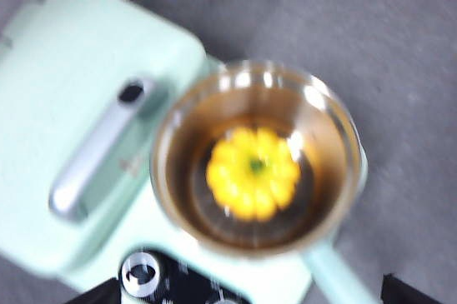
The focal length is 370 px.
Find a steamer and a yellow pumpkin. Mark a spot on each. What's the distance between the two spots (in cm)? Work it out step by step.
Steamer: pixel (198, 204), depth ≈ 31.2 cm
Yellow pumpkin: pixel (253, 171), depth ≈ 30.6 cm
Offset in the image plane ≈ 5.3 cm
Depth offset = 31.2 - 30.6 = 0.6 cm
Distance = √(offset in the image plane² + depth offset²) = √(5.3² + 0.6²) = 5.3 cm
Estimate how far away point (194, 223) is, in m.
0.289
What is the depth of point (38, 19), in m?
0.340
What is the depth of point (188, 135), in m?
0.295
